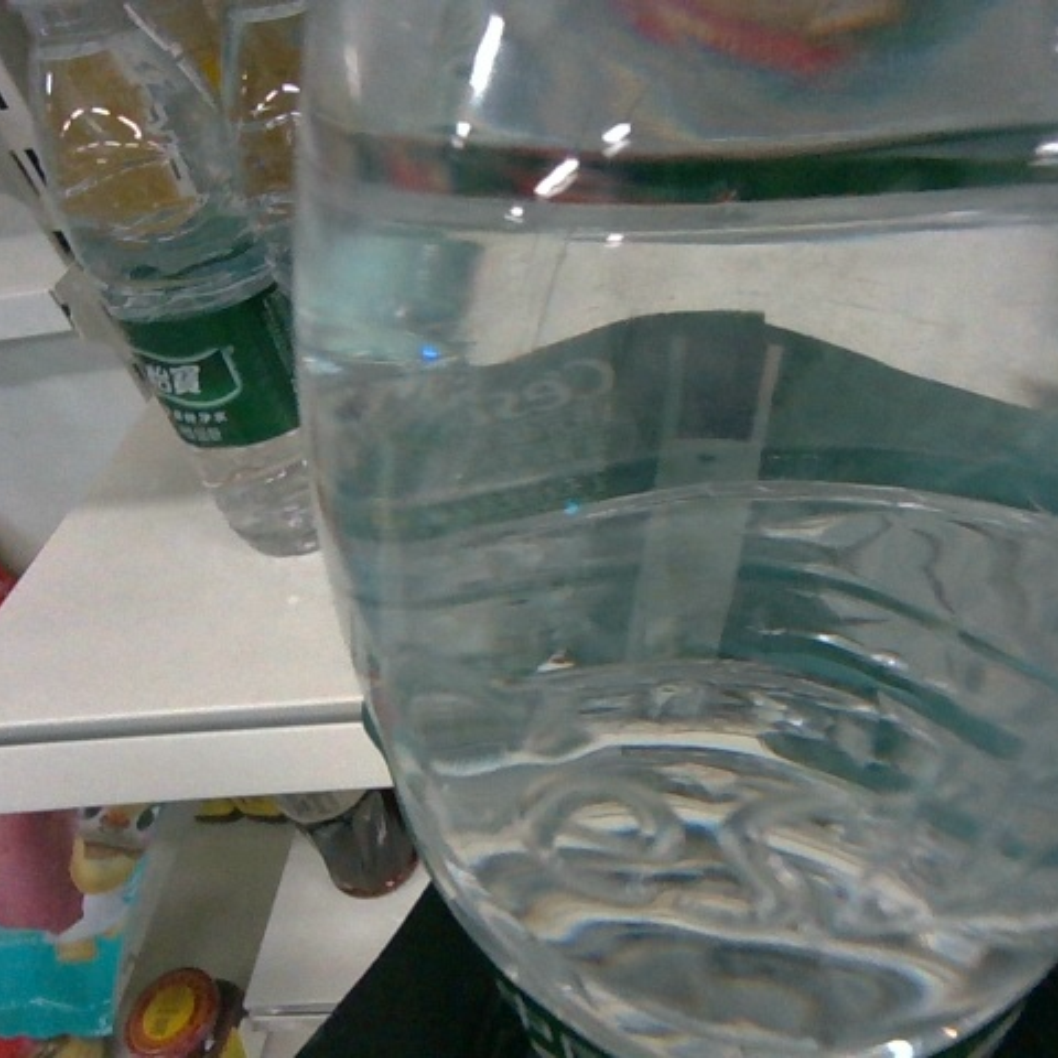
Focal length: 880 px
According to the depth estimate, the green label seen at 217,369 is 31.8 cm from the camera.
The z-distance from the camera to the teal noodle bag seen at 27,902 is 50.0 cm.
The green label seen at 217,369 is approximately 5.1 cm in width.
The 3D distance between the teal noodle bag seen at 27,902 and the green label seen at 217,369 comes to 37.9 cm.
